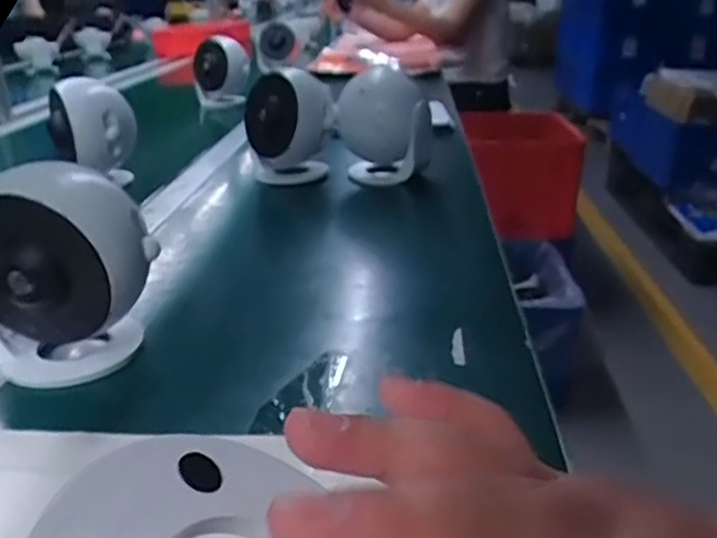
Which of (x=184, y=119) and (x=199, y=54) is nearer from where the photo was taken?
(x=199, y=54)

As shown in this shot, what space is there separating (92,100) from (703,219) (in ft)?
7.172

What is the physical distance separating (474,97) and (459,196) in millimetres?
1647

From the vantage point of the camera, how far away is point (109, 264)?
0.392 m

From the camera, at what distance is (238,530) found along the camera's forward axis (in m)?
0.143

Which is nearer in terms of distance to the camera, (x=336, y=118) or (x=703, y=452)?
(x=336, y=118)

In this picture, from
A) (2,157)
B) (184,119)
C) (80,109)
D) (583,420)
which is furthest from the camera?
(184,119)

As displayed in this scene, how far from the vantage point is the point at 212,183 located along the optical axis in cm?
76.0

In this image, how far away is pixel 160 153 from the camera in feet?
6.403

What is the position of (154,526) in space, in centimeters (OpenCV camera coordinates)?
(-4.0, 5.1, 12.9)

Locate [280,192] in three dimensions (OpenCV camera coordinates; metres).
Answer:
(-0.096, -0.095, 0.810)

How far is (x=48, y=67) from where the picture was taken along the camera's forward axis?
66.10 inches

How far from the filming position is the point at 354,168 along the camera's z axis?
0.820 metres

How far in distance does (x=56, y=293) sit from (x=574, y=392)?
57.06 inches

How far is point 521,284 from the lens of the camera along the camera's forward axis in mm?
1682

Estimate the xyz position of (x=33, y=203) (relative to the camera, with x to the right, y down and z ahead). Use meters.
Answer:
(-0.189, -0.038, 0.380)

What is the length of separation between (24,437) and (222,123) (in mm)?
1014

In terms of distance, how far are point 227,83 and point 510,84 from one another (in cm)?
124.4

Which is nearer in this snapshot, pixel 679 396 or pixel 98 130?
pixel 98 130

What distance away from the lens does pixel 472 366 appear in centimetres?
43.3

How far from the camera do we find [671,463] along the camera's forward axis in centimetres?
176.5

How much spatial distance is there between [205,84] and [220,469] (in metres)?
1.173

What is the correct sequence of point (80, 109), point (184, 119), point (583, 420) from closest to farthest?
point (80, 109) → point (583, 420) → point (184, 119)
